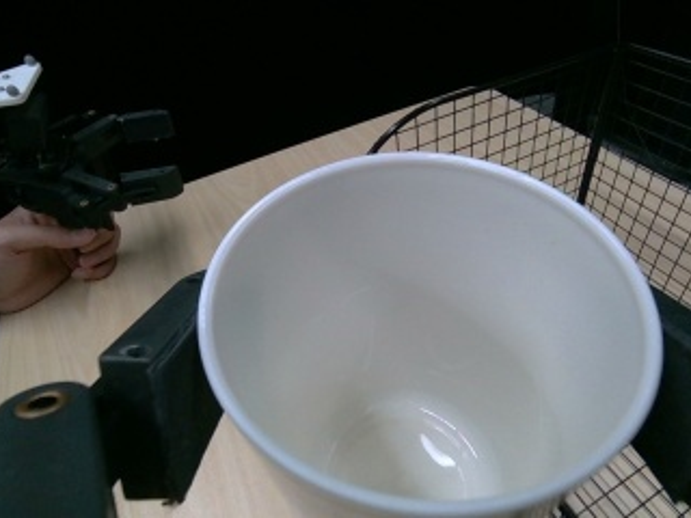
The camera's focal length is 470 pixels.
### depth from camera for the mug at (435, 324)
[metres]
0.107 metres

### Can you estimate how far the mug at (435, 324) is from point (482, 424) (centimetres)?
2.9 centimetres

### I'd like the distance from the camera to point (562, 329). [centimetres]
8.3 centimetres

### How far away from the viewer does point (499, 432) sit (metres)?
0.105 metres

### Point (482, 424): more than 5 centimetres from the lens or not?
yes

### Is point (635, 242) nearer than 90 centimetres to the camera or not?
yes

